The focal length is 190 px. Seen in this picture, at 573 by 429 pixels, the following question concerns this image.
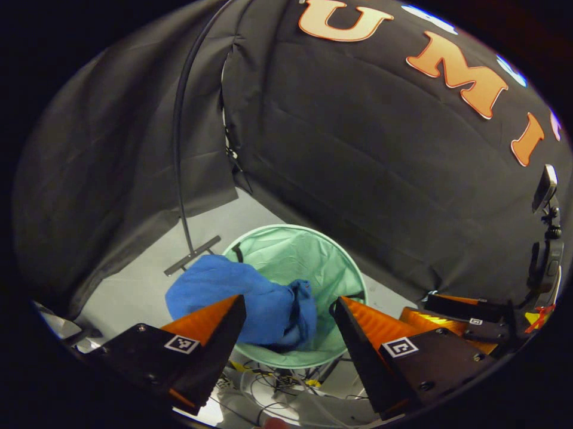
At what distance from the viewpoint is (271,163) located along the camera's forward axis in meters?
0.838

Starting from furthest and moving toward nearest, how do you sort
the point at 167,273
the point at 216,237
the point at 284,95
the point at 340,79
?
the point at 216,237 > the point at 167,273 > the point at 284,95 > the point at 340,79

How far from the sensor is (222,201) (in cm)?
102.2

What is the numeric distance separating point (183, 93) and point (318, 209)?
2.518ft

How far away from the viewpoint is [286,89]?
0.551m

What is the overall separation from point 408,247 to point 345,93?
0.774 metres

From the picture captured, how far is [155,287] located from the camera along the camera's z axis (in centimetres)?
68.4

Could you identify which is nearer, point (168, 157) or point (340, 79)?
point (340, 79)

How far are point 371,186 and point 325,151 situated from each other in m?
0.230

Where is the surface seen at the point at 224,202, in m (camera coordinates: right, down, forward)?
(-0.348, -0.077, 1.037)

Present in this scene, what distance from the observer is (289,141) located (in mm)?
717

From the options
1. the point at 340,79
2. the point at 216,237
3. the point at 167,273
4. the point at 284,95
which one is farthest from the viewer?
the point at 216,237

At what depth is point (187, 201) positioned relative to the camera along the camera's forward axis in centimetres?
86.8

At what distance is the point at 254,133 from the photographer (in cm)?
76.6

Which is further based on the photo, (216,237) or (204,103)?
(216,237)

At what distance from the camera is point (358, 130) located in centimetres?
54.6

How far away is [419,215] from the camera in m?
0.623

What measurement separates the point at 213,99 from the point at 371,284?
1.365m

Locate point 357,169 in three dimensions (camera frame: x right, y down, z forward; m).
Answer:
(0.258, -0.191, 0.651)

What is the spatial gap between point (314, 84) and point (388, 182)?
473mm

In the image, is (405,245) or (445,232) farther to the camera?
(405,245)

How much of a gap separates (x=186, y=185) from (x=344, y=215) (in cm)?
75.0

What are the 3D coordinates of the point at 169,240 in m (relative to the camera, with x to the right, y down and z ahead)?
(-0.601, 0.150, 0.843)
